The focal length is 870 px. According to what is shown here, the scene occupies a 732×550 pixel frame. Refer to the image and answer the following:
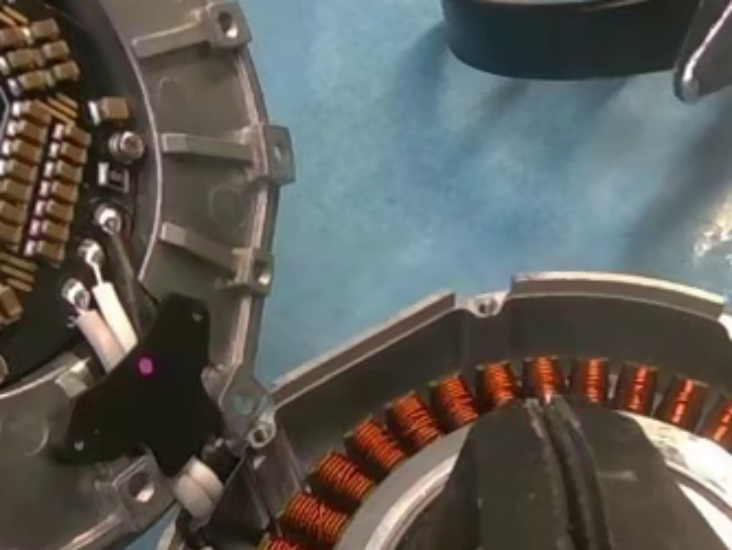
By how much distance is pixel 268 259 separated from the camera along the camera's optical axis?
10.7 cm

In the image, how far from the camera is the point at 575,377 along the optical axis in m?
0.11

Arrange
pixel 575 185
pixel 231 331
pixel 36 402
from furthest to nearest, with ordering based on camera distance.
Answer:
pixel 575 185 > pixel 231 331 > pixel 36 402

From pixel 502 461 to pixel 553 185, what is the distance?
0.11 m

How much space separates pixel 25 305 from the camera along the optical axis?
9.0 cm

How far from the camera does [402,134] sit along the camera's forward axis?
7.61 inches

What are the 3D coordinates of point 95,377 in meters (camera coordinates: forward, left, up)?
(0.091, 0.028, -0.011)

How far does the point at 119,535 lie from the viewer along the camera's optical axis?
0.09 m

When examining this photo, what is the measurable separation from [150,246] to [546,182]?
0.10m

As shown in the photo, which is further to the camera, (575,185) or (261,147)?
(575,185)

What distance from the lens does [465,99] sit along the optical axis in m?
0.20

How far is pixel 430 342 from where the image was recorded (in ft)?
0.37

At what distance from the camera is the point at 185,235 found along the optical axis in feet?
0.33

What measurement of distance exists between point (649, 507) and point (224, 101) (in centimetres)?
7.1

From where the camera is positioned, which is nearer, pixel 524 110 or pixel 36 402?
pixel 36 402

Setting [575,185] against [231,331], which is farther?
[575,185]

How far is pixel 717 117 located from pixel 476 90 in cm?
5.6

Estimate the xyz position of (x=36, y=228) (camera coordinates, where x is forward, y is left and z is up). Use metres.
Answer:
(0.092, 0.034, 0.005)

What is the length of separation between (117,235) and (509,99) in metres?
0.12

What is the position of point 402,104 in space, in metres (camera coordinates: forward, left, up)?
(0.200, -0.009, 0.039)

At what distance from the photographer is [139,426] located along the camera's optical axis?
0.295 feet

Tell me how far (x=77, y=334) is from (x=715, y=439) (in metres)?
0.07

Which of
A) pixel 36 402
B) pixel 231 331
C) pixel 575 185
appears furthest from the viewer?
pixel 575 185
